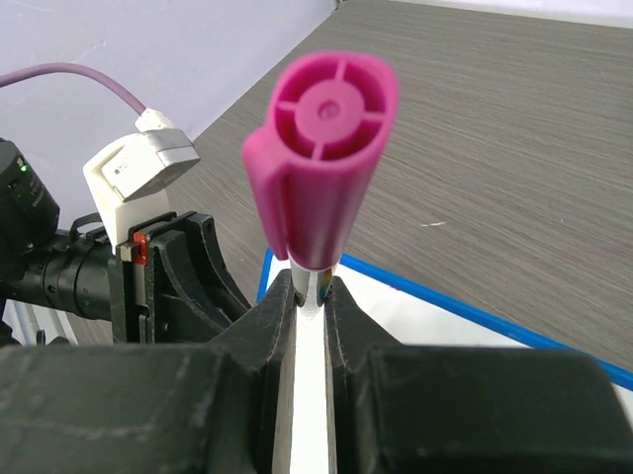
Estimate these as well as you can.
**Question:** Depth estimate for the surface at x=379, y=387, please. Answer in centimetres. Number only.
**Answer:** 3.6

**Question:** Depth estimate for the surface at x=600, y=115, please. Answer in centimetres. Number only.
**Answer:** 38.6

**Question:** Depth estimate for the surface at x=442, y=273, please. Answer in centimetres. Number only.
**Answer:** 35.9

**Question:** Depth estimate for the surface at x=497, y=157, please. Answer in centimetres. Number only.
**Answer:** 40.3

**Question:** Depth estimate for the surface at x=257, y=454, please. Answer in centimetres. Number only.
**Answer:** 6.3

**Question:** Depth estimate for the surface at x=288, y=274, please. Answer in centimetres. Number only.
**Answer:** 14.1

